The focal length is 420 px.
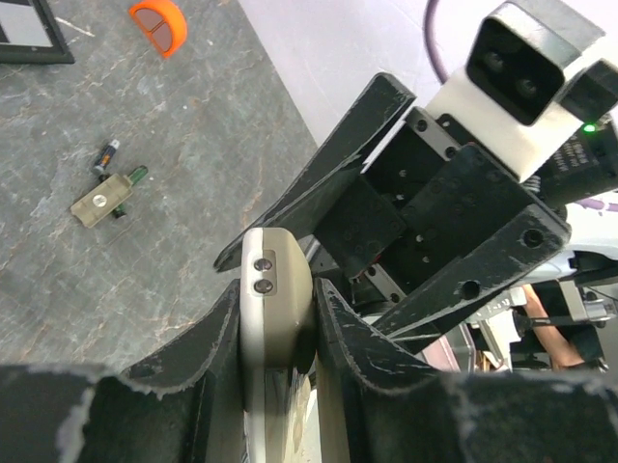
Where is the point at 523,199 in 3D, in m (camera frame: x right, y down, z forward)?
(0.095, -0.014, 0.191)

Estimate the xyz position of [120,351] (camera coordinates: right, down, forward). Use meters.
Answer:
(-0.163, 0.103, 0.349)

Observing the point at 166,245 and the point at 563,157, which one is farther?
the point at 166,245

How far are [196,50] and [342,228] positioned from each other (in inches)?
17.00

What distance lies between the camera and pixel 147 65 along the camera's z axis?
47.0cm

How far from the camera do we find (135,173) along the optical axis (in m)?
0.401

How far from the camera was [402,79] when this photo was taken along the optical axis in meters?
0.715

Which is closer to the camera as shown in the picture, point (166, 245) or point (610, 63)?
point (610, 63)

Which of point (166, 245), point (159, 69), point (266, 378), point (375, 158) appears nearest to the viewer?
point (266, 378)

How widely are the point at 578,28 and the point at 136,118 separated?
397 millimetres

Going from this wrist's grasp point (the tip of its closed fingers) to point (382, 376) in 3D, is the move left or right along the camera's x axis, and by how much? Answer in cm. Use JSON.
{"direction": "right", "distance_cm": 2.2}

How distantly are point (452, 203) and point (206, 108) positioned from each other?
1.367ft

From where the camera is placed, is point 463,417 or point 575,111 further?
point 575,111

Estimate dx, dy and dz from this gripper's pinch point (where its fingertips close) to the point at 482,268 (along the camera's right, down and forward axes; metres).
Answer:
(0.084, -0.003, 0.034)

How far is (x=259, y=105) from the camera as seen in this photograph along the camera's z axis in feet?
2.135

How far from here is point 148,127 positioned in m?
0.446

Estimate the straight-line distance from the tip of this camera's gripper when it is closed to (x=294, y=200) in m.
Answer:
0.063

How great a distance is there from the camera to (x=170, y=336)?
39.6 cm

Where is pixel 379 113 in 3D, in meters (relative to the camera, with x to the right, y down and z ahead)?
(0.034, -0.057, 0.204)

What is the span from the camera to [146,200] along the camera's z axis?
16.41 inches

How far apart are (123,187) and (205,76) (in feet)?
0.803

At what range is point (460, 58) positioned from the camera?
67.5 centimetres

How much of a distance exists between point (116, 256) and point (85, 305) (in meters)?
0.054

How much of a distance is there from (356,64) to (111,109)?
44.9cm

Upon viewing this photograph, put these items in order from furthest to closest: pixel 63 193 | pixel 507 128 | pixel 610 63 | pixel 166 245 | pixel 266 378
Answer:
1. pixel 166 245
2. pixel 63 193
3. pixel 507 128
4. pixel 610 63
5. pixel 266 378

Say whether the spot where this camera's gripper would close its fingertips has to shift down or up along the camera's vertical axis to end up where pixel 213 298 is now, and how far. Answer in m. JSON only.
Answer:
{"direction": "down", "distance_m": 0.055}

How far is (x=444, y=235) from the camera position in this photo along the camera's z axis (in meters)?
0.213
